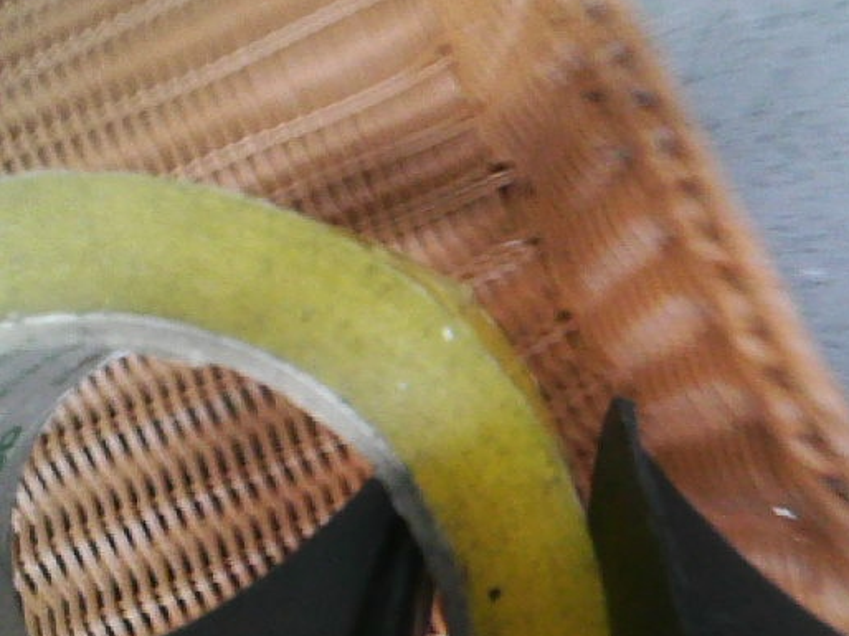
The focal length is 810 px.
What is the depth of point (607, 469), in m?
0.118
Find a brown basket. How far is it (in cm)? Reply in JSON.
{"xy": [478, 116], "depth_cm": 22.8}
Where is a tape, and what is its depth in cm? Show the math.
Pixel: (114, 261)
Edge pixels: (20, 177), (607, 627)
Size in the image = sqrt((607 - 20)**2 + (627 - 177)**2) = 740 px
Physical size ~ 8.2 cm
Depth = focal length * physical size / size in the image = 810 * 8.2 / 740 = 9.0 cm
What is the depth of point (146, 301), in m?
0.087
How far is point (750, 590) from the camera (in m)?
0.081
